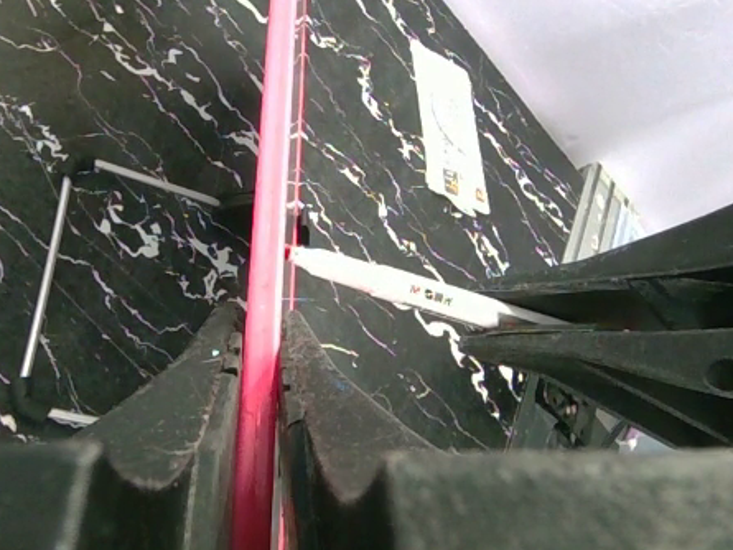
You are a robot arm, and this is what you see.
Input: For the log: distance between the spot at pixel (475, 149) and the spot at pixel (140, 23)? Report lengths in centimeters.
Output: approx 37.2 cm
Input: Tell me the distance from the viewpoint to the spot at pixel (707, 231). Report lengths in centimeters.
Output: Estimated at 20.2 cm.
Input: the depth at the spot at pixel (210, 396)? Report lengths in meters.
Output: Roughly 0.092 m.
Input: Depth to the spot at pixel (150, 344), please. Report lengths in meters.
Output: Looks like 0.394 m.
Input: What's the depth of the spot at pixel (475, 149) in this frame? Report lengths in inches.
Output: The spot at pixel (475, 149) sits about 28.7 in away.
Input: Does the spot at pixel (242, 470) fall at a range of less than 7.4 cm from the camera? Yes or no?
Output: No.
